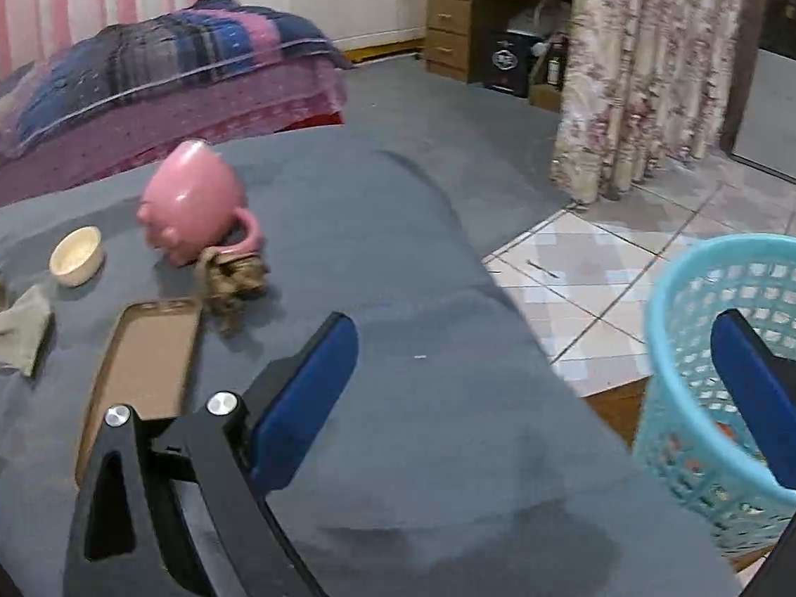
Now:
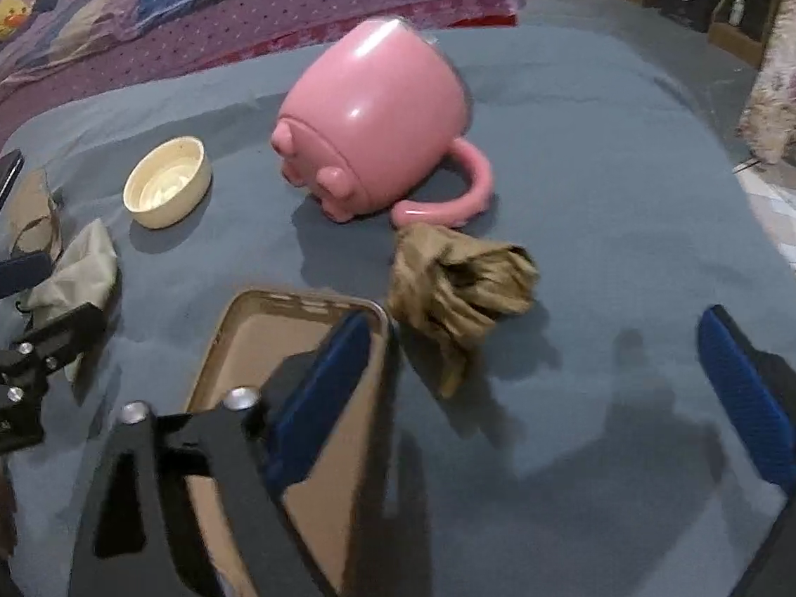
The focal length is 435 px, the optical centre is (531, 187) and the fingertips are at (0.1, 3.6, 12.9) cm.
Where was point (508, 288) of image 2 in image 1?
[251, 275]
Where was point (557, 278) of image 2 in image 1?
[292, 277]
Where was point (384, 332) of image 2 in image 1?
[198, 310]
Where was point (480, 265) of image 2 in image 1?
[237, 264]
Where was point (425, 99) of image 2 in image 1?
[216, 187]
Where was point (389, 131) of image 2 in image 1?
[199, 207]
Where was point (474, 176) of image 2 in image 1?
[248, 229]
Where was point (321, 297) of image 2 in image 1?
[168, 301]
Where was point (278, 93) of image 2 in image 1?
[140, 194]
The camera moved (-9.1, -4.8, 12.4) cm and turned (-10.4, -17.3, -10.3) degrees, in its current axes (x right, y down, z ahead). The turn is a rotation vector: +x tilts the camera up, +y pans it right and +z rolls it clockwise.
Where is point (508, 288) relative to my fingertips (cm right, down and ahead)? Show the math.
Same point in image 1: (251, 275)
Lens distortion: too large to triangulate
Estimated depth ≈ 13.9 cm
Right of the camera = (x − centre x) × depth / focal length = (508 − 531) × 13.9 / 435 = -0.7 cm
Down from the camera = (y − centre y) × depth / focal length = (288 − 187) × 13.9 / 435 = 3.2 cm
From the fingertips = (right, down, depth) − fingertips = (-0.7, 3.2, 13.9) − (0.1, 3.6, 12.9) = (-0.8, -0.4, 1.0) cm
Between the fingers? maybe
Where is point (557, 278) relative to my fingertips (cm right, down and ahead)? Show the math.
Same point in image 1: (292, 277)
Lens distortion: too large to triangulate
Estimated depth ≈ 17.1 cm
Right of the camera = (x − centre x) × depth / focal length = (557 − 531) × 17.1 / 435 = 1.0 cm
Down from the camera = (y − centre y) × depth / focal length = (278 − 187) × 17.1 / 435 = 3.6 cm
From the fingertips = (right, down, depth) − fingertips = (1.0, 3.6, 17.1) − (0.1, 3.6, 12.9) = (0.9, 0.0, 4.2) cm
Between the fingers? no
